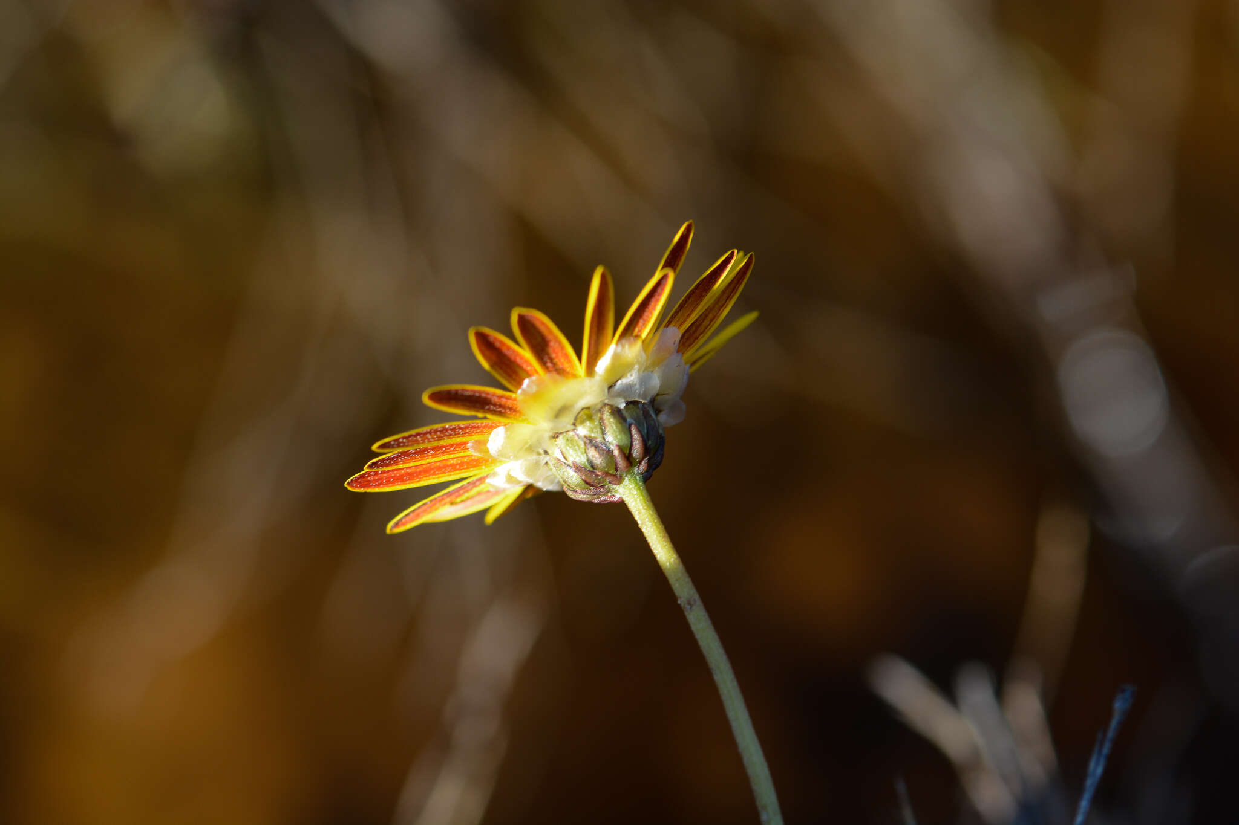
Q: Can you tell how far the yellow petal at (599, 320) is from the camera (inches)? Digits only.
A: 2.1
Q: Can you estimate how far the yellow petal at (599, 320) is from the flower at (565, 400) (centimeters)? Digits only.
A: 0.6
